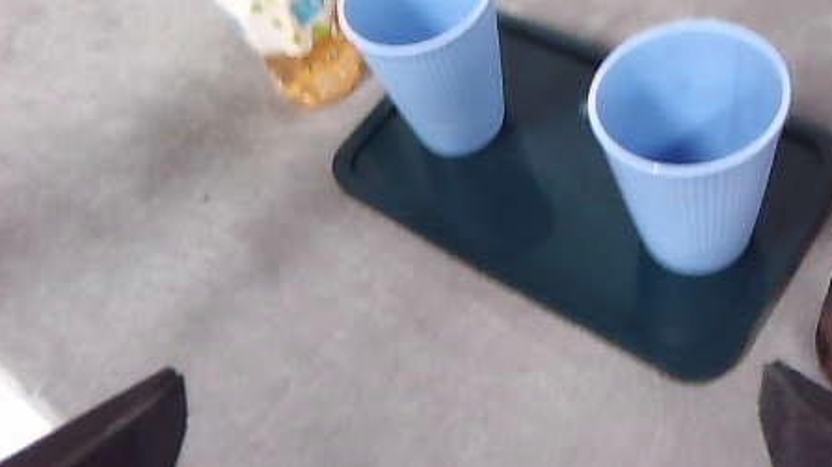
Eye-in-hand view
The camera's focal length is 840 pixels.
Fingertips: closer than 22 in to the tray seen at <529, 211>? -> yes
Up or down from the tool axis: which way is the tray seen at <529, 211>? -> down
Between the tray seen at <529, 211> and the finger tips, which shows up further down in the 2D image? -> the finger tips
